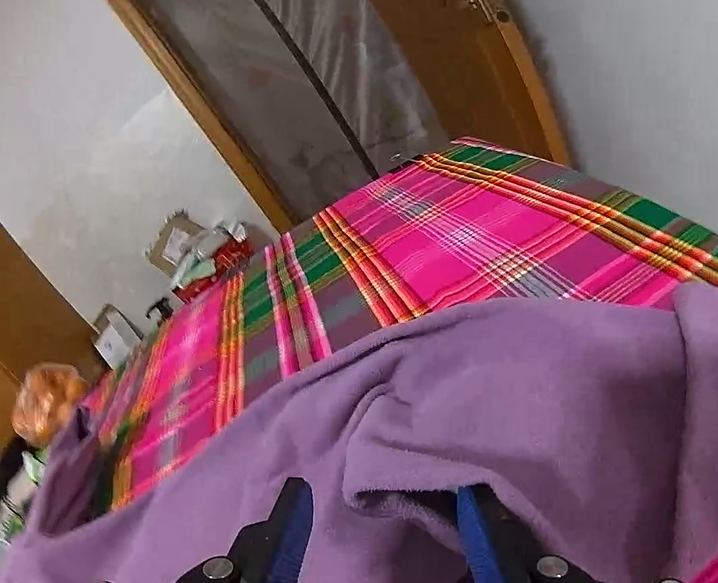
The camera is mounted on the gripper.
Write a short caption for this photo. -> Gripper reaching toward rumpled purple fabric
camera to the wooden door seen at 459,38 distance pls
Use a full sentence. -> The distance from the camera to the wooden door seen at 459,38 is 94.4 centimetres.
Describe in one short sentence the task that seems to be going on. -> A gripper seems to be handling a piece of soft fabric, perhaps to fold or straighten it.
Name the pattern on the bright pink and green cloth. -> Plaid
